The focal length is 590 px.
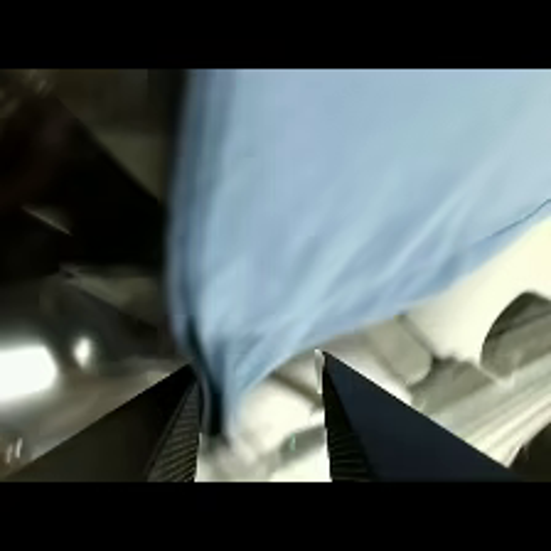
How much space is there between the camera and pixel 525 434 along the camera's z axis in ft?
1.926

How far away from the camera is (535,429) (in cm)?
59.3
